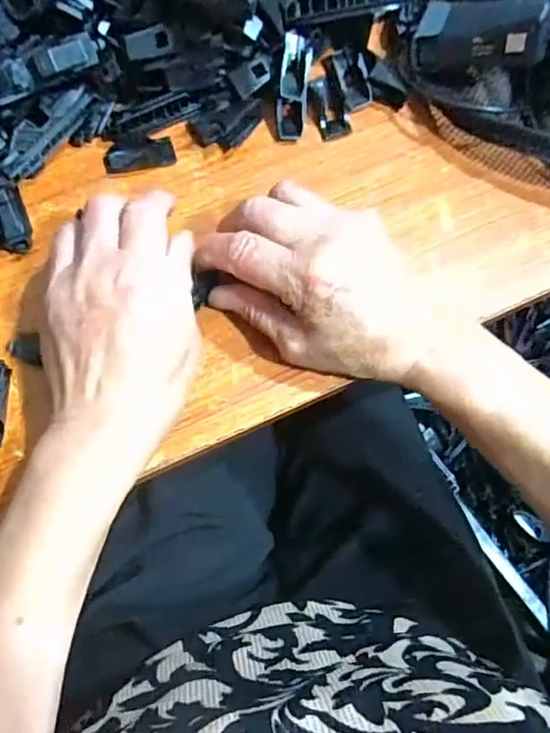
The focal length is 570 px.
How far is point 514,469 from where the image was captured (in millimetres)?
321

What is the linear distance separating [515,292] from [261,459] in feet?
0.764

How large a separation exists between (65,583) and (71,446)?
0.217 feet

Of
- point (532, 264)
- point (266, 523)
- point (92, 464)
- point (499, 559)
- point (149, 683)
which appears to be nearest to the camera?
point (92, 464)

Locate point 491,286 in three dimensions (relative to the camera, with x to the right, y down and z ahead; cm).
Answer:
(13.7, -4.9, 38.2)

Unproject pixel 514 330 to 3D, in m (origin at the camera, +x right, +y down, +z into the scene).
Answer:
(0.289, -0.040, 0.722)

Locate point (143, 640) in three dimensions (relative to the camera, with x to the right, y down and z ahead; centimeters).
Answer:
(-9.7, 20.1, 39.8)

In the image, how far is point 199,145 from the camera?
1.247 ft

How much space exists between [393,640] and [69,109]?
36.5 cm

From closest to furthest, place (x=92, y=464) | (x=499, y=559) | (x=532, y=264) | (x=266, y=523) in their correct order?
(x=92, y=464)
(x=532, y=264)
(x=266, y=523)
(x=499, y=559)

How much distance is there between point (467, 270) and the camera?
0.384m

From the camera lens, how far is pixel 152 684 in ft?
1.014

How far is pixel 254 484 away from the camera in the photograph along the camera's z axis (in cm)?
47.8

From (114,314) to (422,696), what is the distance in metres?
0.229

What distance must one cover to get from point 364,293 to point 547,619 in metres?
0.510

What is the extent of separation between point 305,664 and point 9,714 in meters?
0.152

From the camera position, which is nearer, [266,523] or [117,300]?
[117,300]

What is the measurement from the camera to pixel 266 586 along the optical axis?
1.465 feet

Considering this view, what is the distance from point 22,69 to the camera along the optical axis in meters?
0.325

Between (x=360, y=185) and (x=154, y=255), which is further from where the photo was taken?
(x=360, y=185)

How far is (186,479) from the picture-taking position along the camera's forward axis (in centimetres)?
45.1

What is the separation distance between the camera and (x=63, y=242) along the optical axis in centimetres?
30.2
